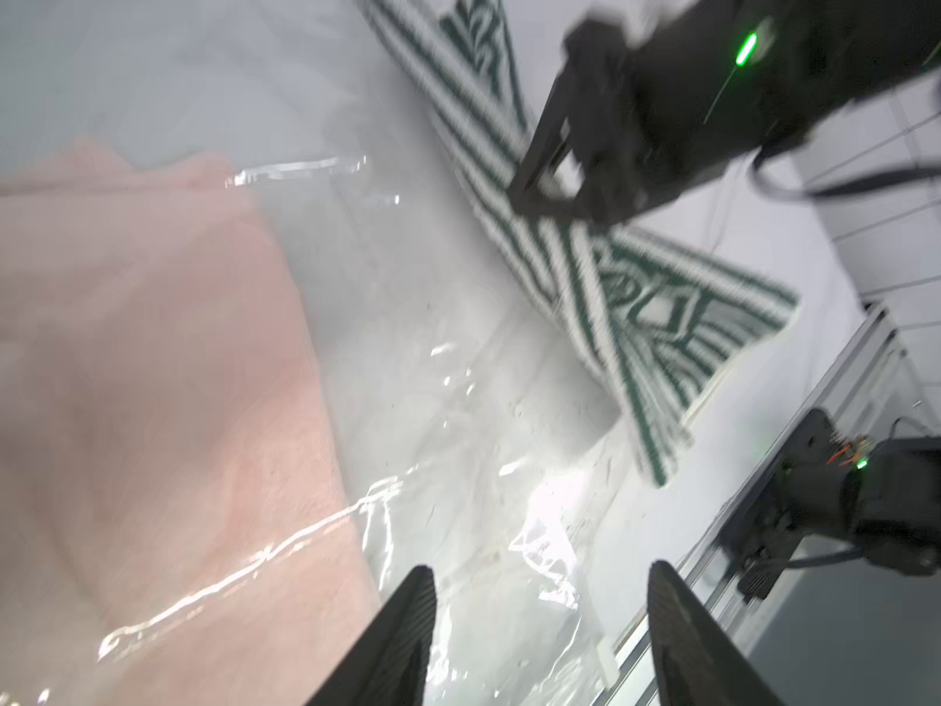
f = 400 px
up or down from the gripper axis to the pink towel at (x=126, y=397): down
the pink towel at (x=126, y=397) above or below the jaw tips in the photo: above
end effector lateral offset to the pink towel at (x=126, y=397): left: 204mm
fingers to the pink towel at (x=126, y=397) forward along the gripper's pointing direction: 109mm
